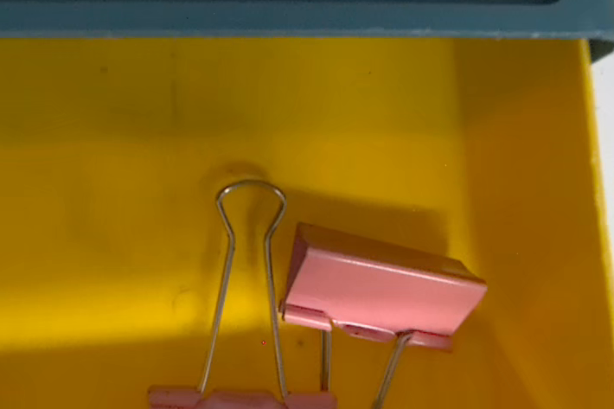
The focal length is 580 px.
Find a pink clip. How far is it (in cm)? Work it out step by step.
Pixel: (374, 288)
Edge pixels: (289, 271), (469, 313)
Size in pixels = √((469 - 289)² + (313 - 271)²) = 185 px
Real size ≈ 5.2 cm
Distance = focal length × real size / size in pixels = 580 × 5.2 / 185 = 16.3 cm
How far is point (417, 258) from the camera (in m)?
0.164
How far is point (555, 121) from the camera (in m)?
0.134
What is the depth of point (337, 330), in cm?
16.9
